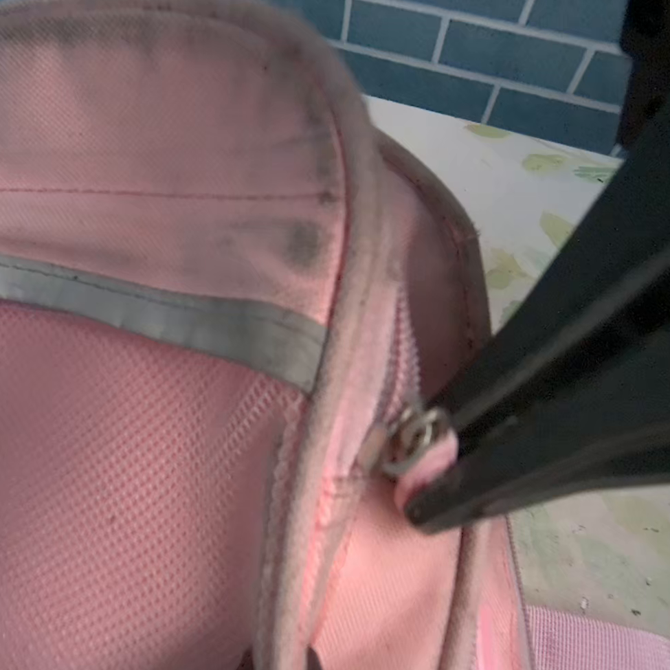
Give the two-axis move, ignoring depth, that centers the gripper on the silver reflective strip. Depth aside, aligning with the silver reflective strip needs a move of 4 mm to the left and 61 mm up.
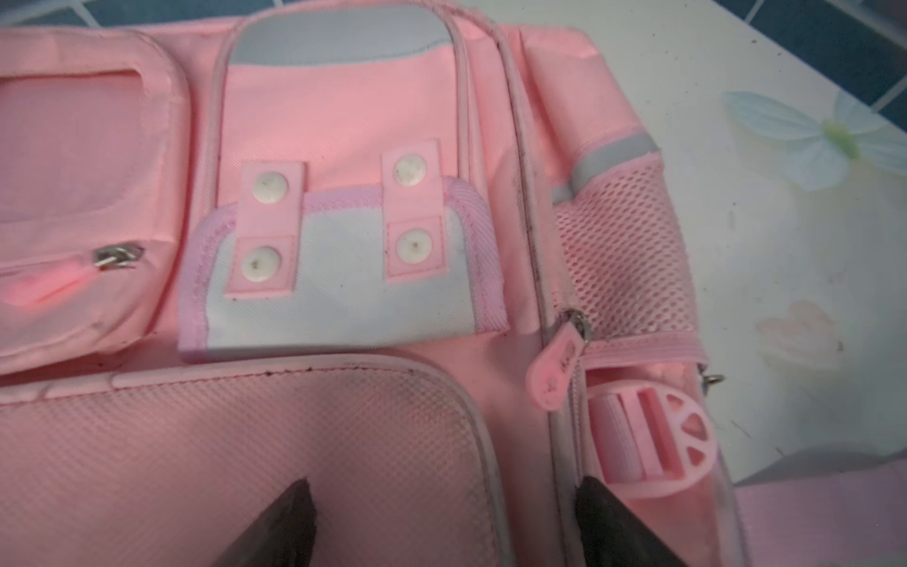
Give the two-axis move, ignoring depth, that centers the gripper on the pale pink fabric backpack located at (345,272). Depth aside, aligning with the pale pink fabric backpack needs a move of 35 mm to the left and 46 mm up.
